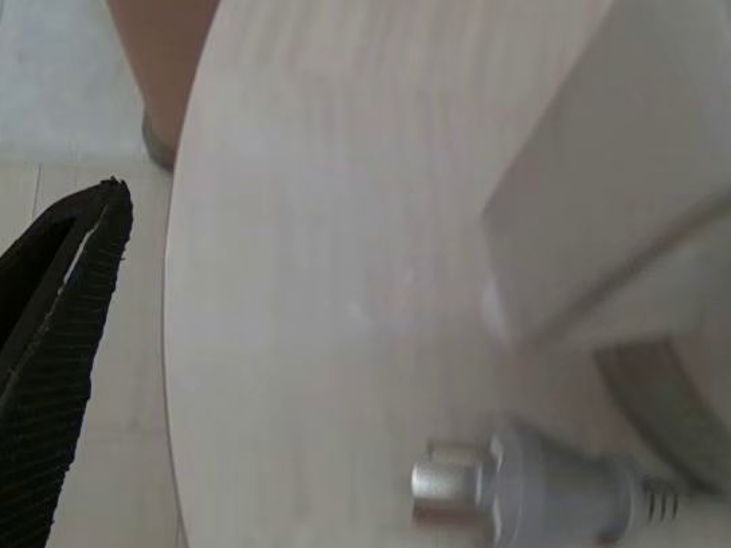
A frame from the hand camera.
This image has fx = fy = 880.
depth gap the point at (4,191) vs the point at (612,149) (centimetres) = 93
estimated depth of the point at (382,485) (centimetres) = 24
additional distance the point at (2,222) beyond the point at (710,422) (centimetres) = 80
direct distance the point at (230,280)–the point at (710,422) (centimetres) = 14
